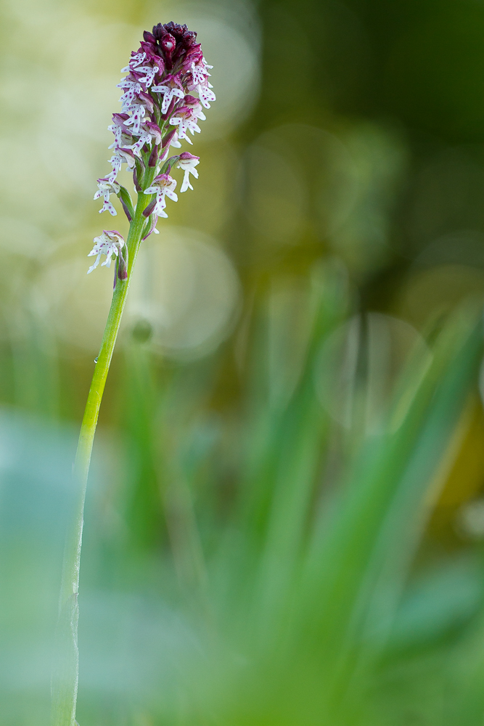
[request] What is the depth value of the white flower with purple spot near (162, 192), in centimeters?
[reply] 15.2 cm
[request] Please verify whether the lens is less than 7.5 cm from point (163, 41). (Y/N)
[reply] N
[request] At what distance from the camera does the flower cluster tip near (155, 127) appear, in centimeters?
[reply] 14.9 cm
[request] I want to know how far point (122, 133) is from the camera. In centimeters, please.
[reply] 15.2 cm
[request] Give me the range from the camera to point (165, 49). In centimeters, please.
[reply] 15.0 cm
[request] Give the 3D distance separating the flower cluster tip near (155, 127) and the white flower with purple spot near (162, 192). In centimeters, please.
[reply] 1.3 cm
